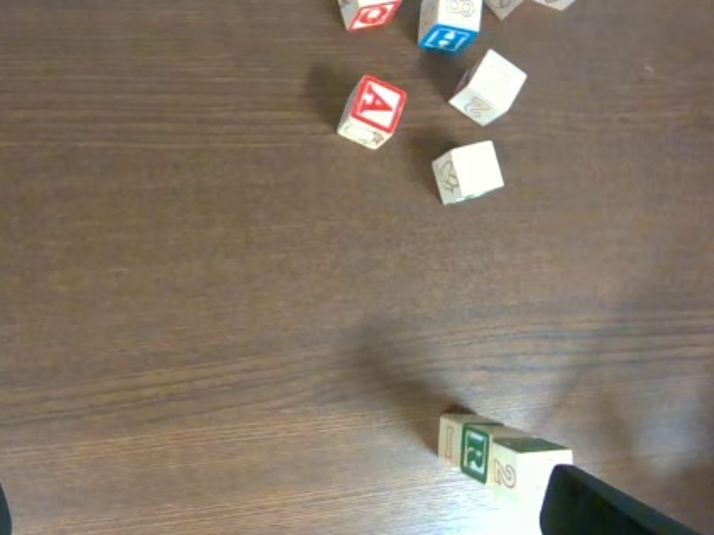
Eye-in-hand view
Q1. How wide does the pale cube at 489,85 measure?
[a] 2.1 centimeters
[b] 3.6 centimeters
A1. b

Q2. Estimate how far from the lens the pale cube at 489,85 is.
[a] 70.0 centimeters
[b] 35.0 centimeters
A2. b

